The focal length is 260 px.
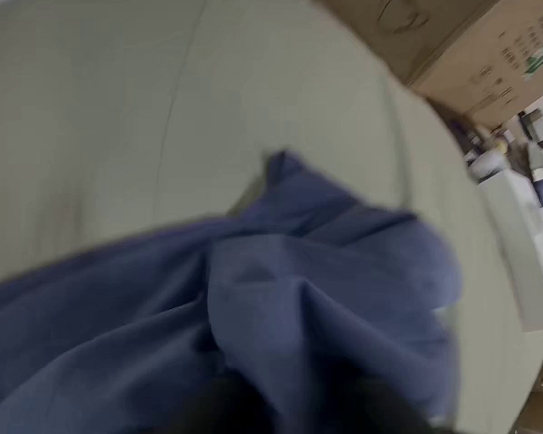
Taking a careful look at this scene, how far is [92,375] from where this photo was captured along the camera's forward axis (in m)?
0.096

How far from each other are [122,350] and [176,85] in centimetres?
20.9

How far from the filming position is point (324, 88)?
0.929 feet

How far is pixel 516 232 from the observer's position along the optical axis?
0.284 m

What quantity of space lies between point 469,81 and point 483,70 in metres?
0.042

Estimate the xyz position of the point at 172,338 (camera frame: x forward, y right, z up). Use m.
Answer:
(0.115, -0.052, -0.059)

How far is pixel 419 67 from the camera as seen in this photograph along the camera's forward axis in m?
0.381

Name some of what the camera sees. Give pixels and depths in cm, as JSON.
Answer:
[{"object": "blue short-sleeved shirt", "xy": [153, 327], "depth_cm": 11.4}]

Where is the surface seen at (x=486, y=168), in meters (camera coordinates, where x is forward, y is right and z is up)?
(0.342, 0.366, 0.099)

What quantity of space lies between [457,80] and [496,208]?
0.936ft

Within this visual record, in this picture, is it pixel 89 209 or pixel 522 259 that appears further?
pixel 522 259

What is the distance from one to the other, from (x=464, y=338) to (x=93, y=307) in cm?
31.7

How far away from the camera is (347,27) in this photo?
0.464 meters

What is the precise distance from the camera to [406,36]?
388mm

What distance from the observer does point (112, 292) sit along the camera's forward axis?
12.0 cm

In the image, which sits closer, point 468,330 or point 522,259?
point 468,330

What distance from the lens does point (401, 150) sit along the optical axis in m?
0.285

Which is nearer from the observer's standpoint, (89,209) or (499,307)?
(89,209)
